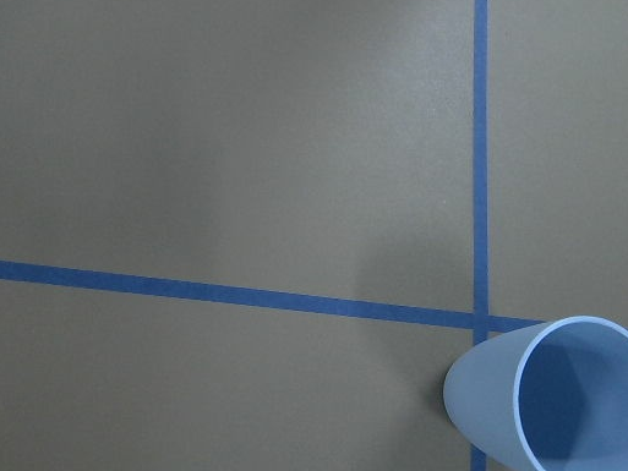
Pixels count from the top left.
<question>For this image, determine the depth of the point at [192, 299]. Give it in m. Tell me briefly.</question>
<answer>From where the picture was taken, the point at [192, 299] is about 0.333 meters away.</answer>
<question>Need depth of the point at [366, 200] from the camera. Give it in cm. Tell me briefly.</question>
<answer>The range from the camera to the point at [366, 200] is 36.4 centimeters.</answer>
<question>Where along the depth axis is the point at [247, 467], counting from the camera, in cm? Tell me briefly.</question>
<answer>The range from the camera to the point at [247, 467] is 31.9 centimeters.</answer>
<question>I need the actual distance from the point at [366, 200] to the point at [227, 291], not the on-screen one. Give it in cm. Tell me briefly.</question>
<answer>The distance from the point at [366, 200] to the point at [227, 291] is 10.5 centimeters.</answer>
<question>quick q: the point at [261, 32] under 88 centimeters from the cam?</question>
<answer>Yes</answer>
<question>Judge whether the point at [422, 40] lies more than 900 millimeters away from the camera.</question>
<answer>No</answer>
